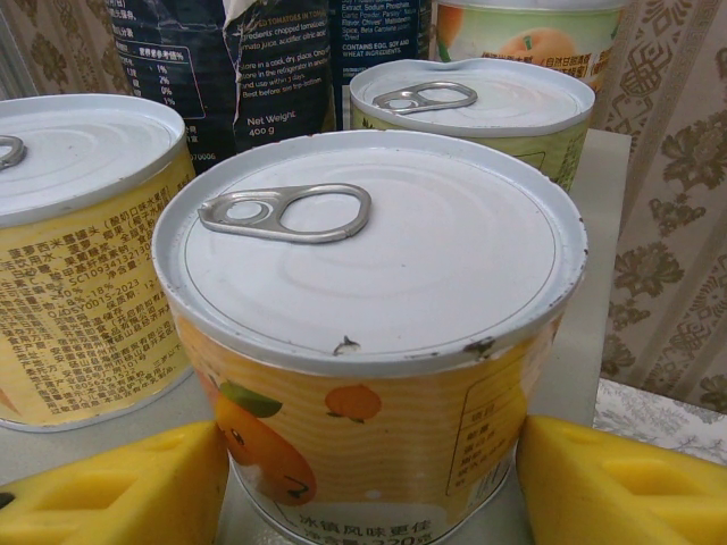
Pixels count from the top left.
Q: Is it the spot at <686, 267> or the spot at <552, 149> that's farther from the camera? Tell me briefly.
A: The spot at <686, 267> is more distant.
Q: Distance between the spot at <590, 492> and the spot at <660, 497> please
Use millimetres. Tell me briefly.
A: Somewhere around 9 millimetres.
Q: Give me the range from the camera to the spot at <376, 514>. Use millimetres. Tell me briefly.
A: About 76 millimetres.
Q: Checking: how far is the spot at <658, 277> from my camera right now in millimetres? Tell me briefly.
A: 477 millimetres from the camera.
Q: From where this photo was taken, how far away is the spot at <590, 492> in millimetres? Tell me briefly.
A: Close to 64 millimetres.
Q: How much further away from here is the spot at <495, 63> than the spot at <660, 497> in millimetres? Tell me briefly.
A: 102 millimetres.
